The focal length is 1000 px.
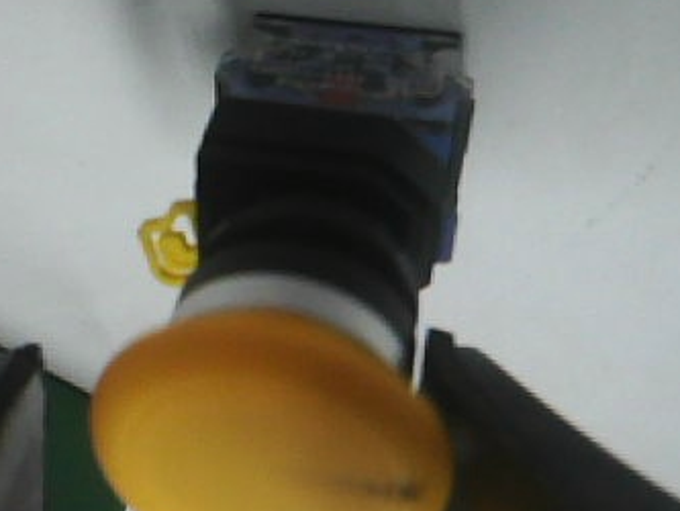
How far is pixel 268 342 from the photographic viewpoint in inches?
3.67

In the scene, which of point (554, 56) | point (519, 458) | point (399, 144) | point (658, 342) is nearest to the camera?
point (519, 458)

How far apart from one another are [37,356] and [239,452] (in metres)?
0.03

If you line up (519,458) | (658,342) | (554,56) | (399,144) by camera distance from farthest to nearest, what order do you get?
(658,342), (554,56), (399,144), (519,458)

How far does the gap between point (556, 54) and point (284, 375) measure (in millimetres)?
75

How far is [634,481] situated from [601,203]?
0.08 m

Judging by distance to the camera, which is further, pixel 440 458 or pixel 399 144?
pixel 399 144

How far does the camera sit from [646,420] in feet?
0.65

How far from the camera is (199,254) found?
0.12m

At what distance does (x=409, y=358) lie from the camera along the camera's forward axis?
0.11 meters

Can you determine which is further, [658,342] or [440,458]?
[658,342]

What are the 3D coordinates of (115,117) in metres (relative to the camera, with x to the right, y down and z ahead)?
(-0.039, -0.024, 0.169)

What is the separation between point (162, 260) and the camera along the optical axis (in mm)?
184

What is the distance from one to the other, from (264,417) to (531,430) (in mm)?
25

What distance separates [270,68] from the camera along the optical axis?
13.1cm

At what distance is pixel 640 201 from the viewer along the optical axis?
16.2 centimetres

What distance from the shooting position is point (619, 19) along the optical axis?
14.0 centimetres

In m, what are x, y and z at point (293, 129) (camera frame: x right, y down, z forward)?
(-0.006, -0.015, 0.121)

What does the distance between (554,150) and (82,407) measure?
12.4 centimetres

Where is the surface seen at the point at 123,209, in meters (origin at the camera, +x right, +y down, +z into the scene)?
(-0.040, -0.008, 0.184)

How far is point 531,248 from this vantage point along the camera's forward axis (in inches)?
6.81

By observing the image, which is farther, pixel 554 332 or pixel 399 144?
pixel 554 332
